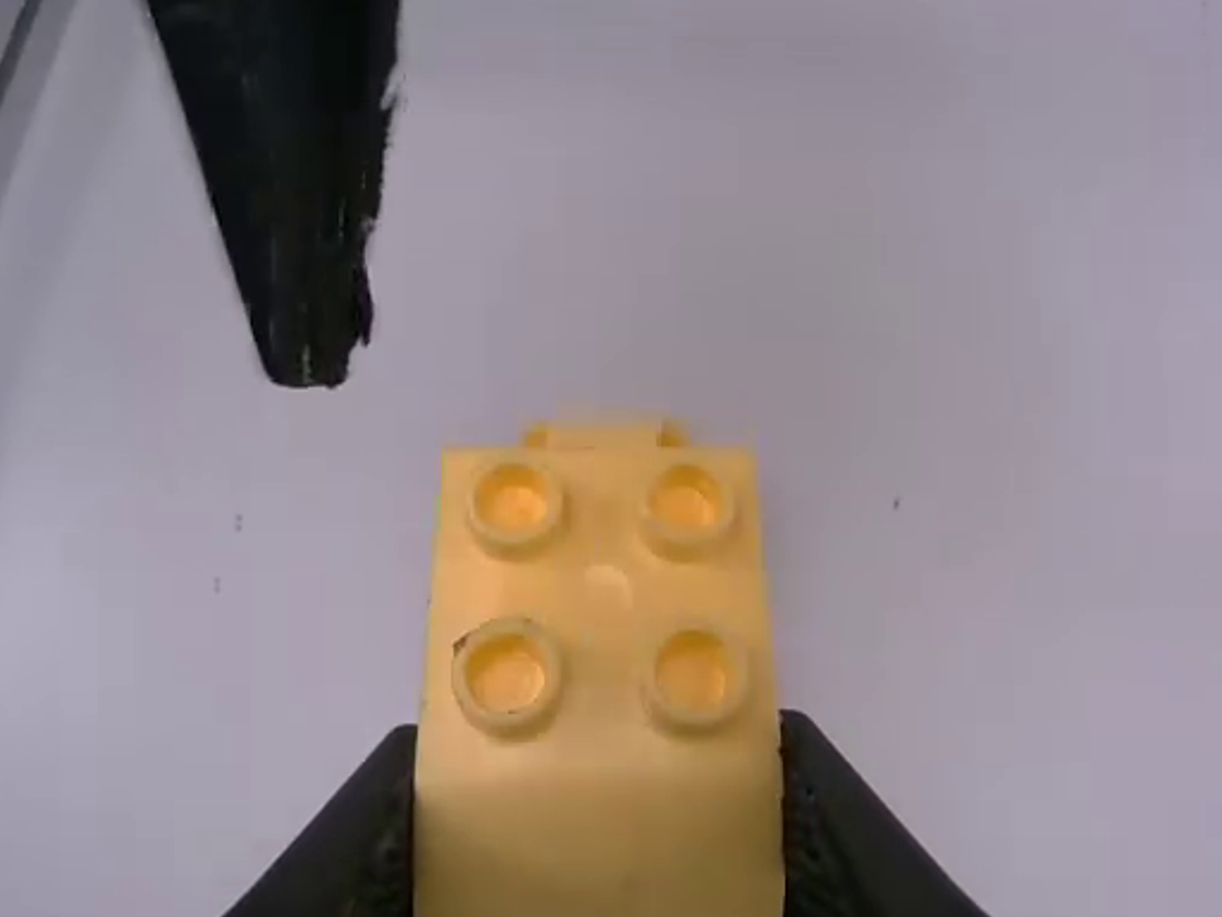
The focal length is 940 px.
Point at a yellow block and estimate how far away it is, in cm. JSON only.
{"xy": [597, 774], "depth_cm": 8.0}
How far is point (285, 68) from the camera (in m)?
0.077
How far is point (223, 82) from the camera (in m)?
0.077
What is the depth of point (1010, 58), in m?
0.362
